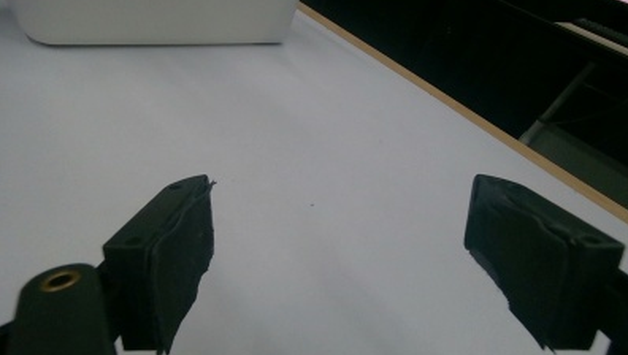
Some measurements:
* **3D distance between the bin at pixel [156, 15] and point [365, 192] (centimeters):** 24.4
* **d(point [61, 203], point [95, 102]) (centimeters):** 9.9
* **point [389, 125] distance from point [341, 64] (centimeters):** 13.6
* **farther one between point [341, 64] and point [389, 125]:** point [341, 64]
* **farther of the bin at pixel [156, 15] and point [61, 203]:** bin at pixel [156, 15]
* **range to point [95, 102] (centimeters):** 24.3
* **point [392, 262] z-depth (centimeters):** 21.7
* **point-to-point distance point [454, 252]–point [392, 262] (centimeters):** 5.5
